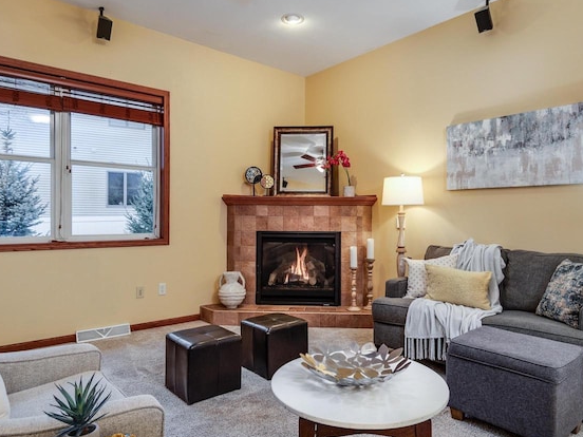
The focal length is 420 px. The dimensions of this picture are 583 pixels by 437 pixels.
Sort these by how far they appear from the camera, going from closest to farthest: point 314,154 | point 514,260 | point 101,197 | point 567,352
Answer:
1. point 567,352
2. point 514,260
3. point 101,197
4. point 314,154

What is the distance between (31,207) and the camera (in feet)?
11.8

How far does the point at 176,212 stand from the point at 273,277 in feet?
4.06

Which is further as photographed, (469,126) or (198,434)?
(469,126)

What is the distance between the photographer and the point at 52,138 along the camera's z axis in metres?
3.68

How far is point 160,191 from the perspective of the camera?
4286 millimetres

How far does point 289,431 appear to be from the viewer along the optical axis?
2.14 meters

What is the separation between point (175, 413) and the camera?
93.2 inches

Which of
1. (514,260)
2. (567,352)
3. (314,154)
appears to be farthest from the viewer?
(314,154)

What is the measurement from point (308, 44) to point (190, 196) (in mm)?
2030

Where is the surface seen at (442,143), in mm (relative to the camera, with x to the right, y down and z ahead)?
(1421, -712, 3881)

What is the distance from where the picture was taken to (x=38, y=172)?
3630 mm

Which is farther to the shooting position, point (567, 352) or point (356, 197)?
point (356, 197)

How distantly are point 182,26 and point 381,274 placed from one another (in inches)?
126

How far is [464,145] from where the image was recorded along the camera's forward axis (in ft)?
12.0

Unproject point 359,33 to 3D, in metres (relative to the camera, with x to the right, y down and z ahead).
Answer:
(0.68, -1.83, 4.11)

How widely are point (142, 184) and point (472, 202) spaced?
3159 mm

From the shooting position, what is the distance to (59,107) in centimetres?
366

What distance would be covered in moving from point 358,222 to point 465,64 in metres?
1.82

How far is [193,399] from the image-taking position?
8.13ft

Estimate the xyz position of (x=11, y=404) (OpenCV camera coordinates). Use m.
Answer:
(-1.03, 0.68, 1.56)

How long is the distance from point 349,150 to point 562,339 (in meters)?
3.07
